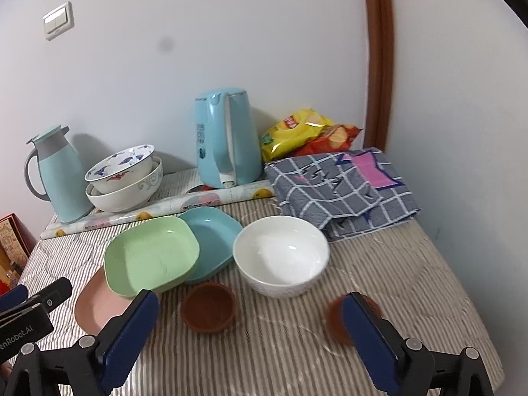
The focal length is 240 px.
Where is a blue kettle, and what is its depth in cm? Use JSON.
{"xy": [229, 157], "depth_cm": 39.6}
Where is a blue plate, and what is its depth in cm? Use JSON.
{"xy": [214, 228], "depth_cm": 40.4}
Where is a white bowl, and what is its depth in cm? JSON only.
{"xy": [282, 254], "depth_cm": 33.5}
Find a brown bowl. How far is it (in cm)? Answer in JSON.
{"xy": [209, 308], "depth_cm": 29.4}
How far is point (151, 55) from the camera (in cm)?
40.1
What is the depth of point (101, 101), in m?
0.439
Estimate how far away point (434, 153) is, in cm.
39.5
